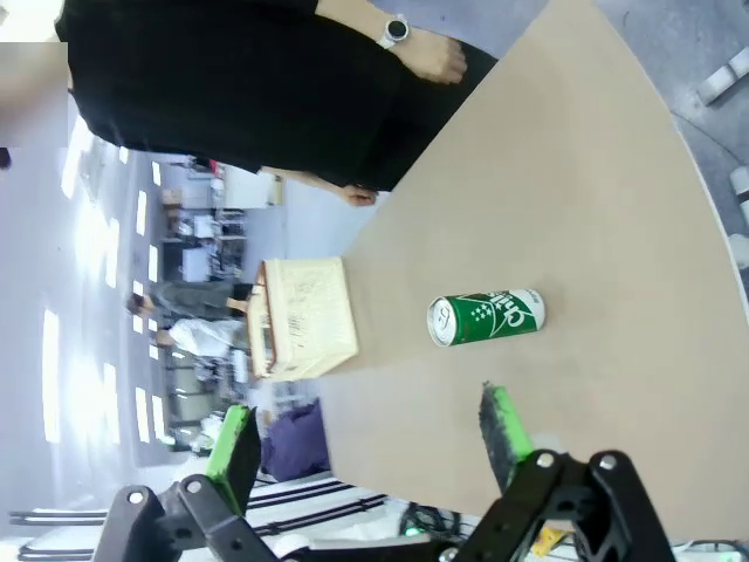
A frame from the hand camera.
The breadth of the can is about five centimetres.
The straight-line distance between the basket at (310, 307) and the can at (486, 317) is sixty-two centimetres.
